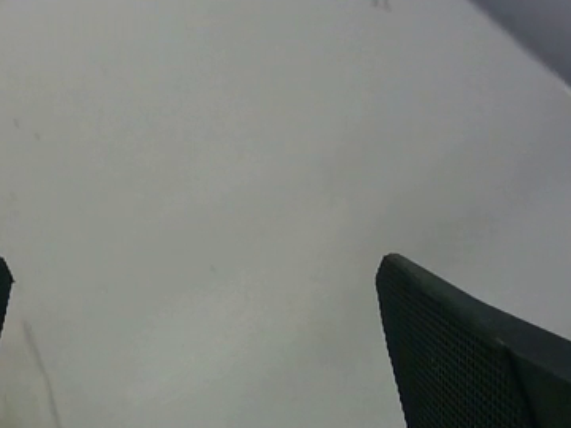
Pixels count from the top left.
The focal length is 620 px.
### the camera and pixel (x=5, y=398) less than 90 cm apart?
Yes

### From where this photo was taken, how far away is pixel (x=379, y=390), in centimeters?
57.1 cm

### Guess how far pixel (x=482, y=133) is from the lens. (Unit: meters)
0.726 m

